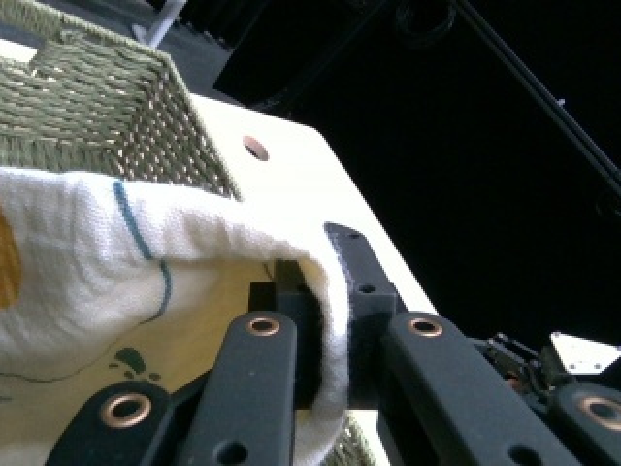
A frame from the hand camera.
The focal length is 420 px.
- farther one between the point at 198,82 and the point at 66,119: The point at 198,82
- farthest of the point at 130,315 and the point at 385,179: The point at 385,179
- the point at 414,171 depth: 1.52m
